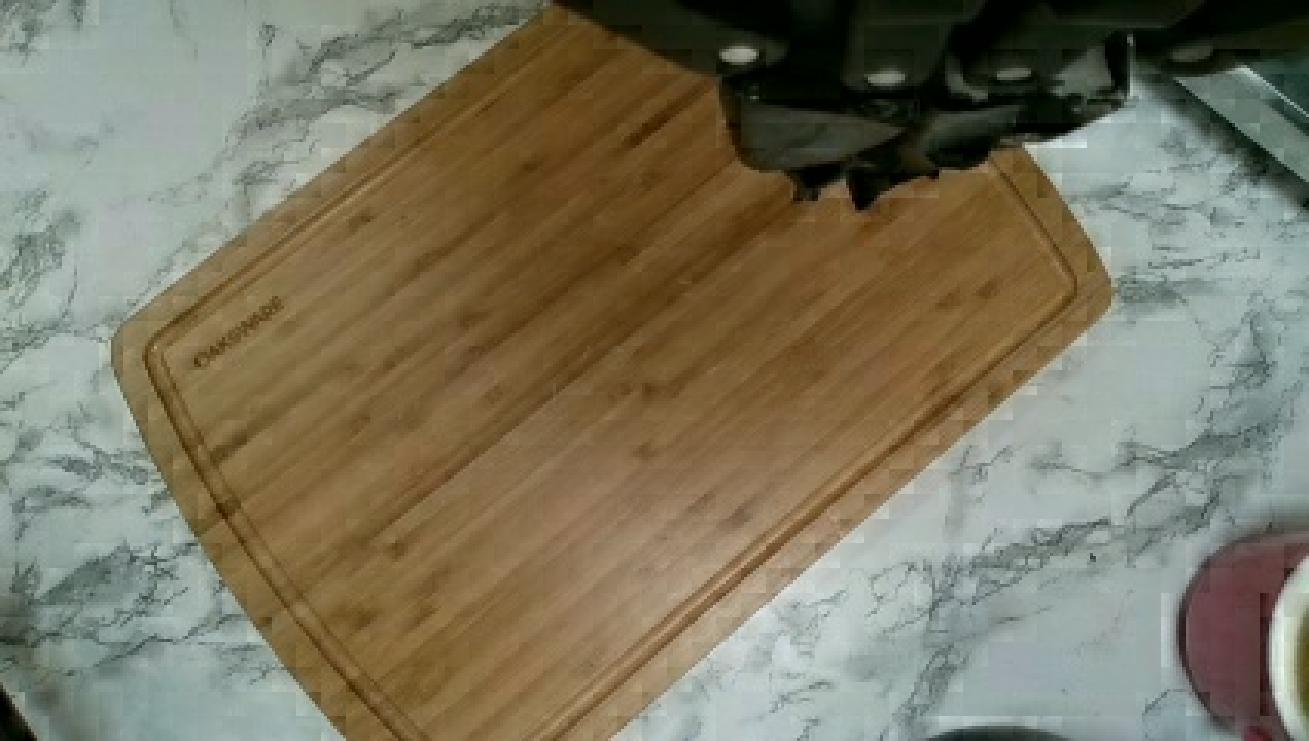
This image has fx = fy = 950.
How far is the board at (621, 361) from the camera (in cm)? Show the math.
Physical size ≈ 29.4 cm
Edge pixels: (424, 99), (786, 581)
Apparent size = √((786 - 424)² + (581 - 99)²) = 603 px
Distance = focal length × physical size / apparent size = 950 × 29.4 / 603 = 46.3 cm
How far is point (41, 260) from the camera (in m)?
0.475
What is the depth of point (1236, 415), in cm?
46.1
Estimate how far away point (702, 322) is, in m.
0.454
